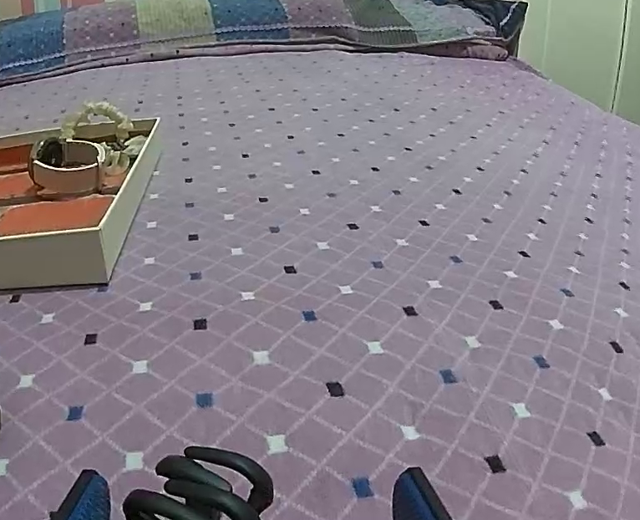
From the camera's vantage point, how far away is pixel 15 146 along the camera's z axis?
0.44 m

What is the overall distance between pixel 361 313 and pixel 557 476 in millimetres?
125

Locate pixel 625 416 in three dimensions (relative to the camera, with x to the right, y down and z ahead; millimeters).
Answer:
(143, 63, 199)

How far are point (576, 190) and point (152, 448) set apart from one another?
0.44 m

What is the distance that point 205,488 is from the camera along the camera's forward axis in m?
0.10

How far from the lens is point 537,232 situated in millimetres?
360

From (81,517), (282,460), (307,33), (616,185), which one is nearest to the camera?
(81,517)

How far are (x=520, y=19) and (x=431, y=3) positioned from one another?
0.998ft

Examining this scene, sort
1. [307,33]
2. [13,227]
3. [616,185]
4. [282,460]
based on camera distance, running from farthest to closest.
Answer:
1. [307,33]
2. [616,185]
3. [13,227]
4. [282,460]

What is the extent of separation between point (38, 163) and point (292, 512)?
34.4cm

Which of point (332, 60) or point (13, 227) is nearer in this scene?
point (13, 227)

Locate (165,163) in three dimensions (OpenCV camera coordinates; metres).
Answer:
(-0.135, -0.089, 0.444)

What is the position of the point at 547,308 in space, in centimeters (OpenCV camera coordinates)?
(13.0, 2.3, 27.4)

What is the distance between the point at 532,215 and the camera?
387 mm

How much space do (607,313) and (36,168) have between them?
1.379ft

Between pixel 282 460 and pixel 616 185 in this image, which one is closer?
pixel 282 460

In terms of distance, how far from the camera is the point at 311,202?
0.38m

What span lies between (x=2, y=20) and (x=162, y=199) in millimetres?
1577

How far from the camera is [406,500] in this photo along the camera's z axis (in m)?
0.10

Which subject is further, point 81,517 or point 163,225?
point 163,225

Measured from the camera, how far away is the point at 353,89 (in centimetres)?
73.9

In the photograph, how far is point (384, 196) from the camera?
1.291 ft

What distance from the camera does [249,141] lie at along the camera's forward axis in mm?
501
